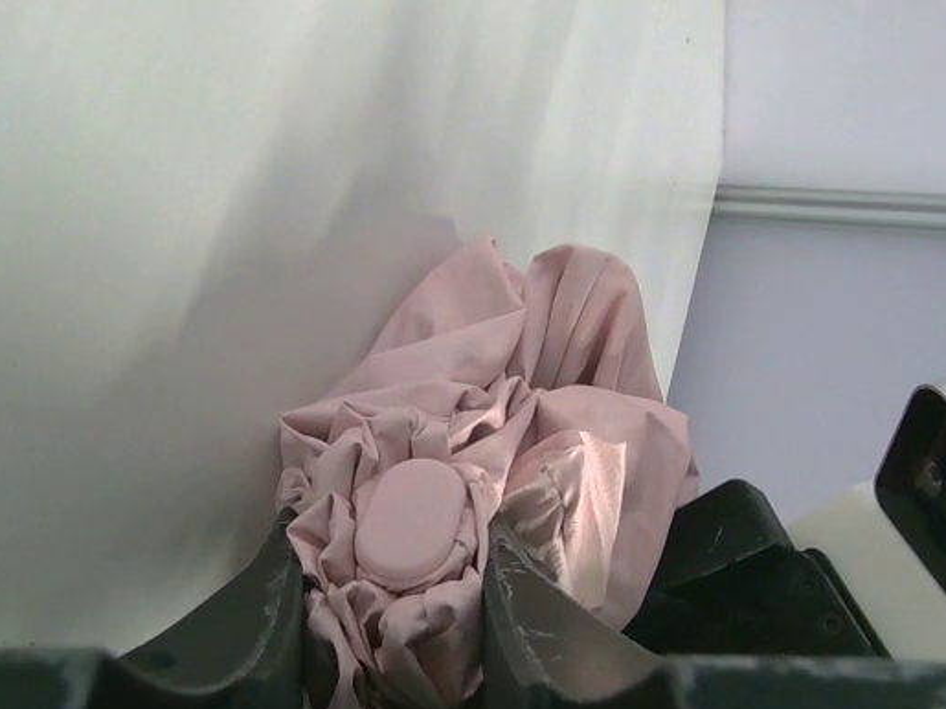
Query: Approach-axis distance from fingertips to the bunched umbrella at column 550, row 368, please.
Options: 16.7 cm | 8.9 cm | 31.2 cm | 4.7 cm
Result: 4.7 cm
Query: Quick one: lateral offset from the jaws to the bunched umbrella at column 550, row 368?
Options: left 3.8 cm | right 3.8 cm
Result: right 3.8 cm
